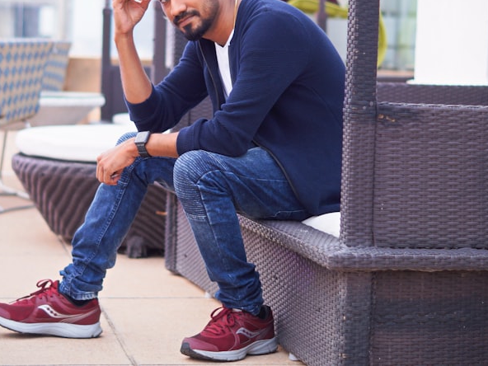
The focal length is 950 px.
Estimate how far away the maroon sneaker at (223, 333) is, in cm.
220.1
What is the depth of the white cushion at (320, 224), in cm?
213.9
